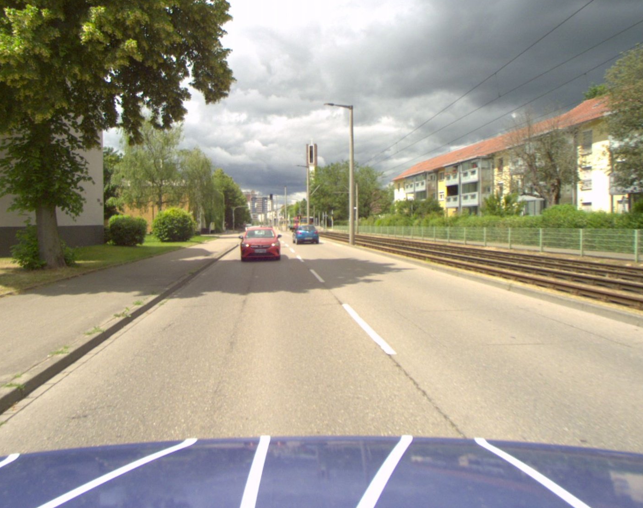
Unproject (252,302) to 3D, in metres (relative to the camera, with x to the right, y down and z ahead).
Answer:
(-1.56, 1.03, 9.01)

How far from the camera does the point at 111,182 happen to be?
4503cm

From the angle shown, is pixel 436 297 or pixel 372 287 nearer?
pixel 436 297

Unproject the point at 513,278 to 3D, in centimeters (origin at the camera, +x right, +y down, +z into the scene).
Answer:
(573, 69, 1384)

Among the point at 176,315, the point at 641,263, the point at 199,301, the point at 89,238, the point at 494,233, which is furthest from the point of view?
the point at 494,233

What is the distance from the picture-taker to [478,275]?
46.2ft

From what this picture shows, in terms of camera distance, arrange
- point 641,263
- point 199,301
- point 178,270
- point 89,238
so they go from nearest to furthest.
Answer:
point 199,301 < point 178,270 < point 641,263 < point 89,238

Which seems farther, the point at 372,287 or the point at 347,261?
the point at 347,261

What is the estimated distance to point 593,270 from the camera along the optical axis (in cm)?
1593

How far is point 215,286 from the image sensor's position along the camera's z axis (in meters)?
11.3

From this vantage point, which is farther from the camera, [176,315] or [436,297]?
[436,297]

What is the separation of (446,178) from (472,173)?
9697 millimetres

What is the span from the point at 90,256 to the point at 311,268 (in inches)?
381

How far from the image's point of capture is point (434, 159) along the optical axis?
6732cm

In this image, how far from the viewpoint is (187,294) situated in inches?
394

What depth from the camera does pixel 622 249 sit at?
19.9 m

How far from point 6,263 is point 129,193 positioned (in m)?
34.1

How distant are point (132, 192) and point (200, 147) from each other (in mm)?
9947

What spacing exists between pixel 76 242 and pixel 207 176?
25.9m

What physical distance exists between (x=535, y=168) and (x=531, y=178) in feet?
10.1

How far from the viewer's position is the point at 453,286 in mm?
11086

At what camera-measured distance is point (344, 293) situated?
10.2m

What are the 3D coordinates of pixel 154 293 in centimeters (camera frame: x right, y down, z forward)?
(-403, 93, 958)
